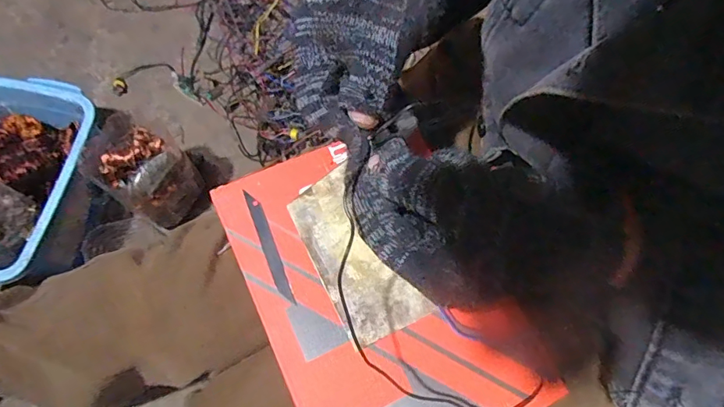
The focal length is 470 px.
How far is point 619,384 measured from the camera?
25.4 cm

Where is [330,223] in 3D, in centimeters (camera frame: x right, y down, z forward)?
(-2.1, 1.3, 31.0)

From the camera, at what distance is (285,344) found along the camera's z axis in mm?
283

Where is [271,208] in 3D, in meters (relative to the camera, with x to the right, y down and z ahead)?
(-0.060, 0.003, 0.309)

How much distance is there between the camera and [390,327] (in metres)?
0.29

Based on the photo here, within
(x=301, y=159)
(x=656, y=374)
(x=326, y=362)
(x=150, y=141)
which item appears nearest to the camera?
(x=656, y=374)

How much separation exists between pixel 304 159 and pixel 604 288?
0.649 feet

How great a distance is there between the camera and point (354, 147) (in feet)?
0.80

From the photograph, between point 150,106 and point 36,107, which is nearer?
point 36,107

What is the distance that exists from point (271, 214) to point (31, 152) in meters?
0.55

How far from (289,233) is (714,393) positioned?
23.6 cm

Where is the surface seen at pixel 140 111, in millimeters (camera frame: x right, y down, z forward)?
(-375, -156, 798)

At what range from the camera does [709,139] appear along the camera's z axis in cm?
19.7

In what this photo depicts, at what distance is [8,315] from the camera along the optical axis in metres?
0.51

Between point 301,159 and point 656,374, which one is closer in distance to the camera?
point 656,374

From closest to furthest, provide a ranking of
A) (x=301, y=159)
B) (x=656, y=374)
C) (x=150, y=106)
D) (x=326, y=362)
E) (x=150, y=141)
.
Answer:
1. (x=656, y=374)
2. (x=326, y=362)
3. (x=301, y=159)
4. (x=150, y=141)
5. (x=150, y=106)

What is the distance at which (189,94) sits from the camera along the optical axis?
2.699 feet

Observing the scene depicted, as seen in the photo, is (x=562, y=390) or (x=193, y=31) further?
(x=193, y=31)

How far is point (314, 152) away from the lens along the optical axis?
326mm

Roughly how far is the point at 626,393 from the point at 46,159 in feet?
2.39

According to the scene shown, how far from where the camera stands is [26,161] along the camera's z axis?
0.65m

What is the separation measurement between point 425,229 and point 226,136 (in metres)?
0.65

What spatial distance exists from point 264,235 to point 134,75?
66.8 cm
